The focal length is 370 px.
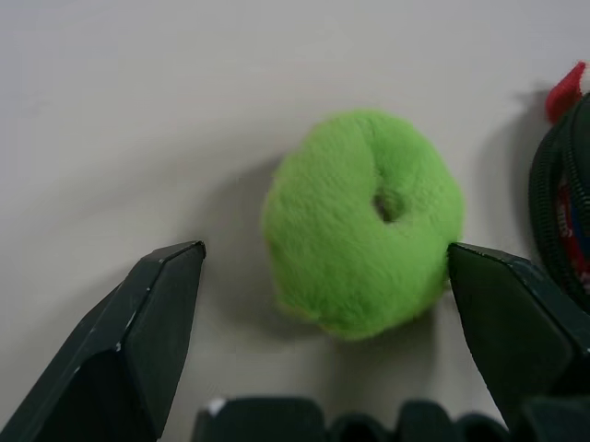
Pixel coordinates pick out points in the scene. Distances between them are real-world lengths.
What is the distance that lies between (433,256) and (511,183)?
64 millimetres

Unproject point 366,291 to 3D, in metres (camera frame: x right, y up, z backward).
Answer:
(0.016, -0.015, -0.080)

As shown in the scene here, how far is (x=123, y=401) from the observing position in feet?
0.199

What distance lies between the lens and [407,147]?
0.321ft

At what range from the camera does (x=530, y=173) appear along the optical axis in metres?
0.129

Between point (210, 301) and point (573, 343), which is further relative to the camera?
point (210, 301)

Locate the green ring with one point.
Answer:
(363,222)

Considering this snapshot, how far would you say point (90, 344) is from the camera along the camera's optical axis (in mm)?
59

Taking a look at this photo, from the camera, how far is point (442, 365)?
0.099 meters

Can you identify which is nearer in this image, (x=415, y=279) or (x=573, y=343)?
(x=573, y=343)

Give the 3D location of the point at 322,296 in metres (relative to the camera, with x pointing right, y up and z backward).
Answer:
(0.006, -0.016, -0.080)

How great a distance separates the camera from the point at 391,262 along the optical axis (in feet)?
0.272

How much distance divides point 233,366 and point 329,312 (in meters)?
0.031

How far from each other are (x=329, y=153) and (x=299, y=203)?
1.5 centimetres

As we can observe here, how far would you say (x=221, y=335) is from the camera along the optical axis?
0.095 meters

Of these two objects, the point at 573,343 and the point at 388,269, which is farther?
the point at 388,269

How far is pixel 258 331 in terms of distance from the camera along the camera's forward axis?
0.316 feet

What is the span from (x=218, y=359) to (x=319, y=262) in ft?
0.127
